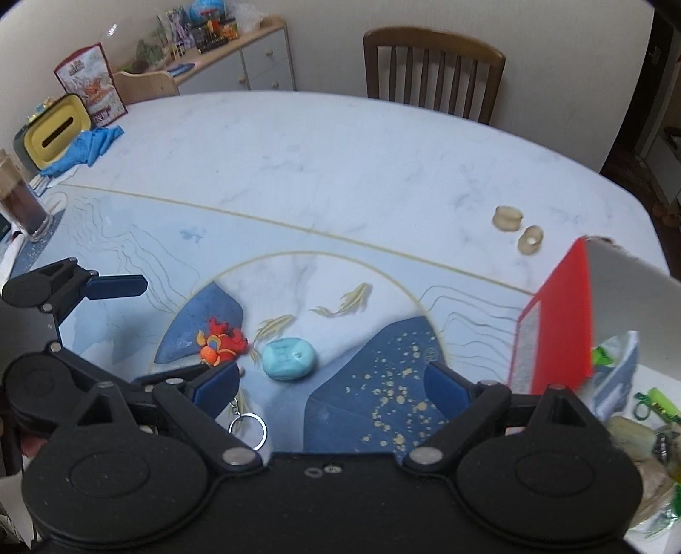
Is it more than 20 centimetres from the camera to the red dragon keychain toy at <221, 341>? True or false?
true
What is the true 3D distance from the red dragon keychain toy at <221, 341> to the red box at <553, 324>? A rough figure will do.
about 24 centimetres
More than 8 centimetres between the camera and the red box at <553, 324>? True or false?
true
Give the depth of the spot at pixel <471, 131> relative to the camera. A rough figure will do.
about 40 centimetres
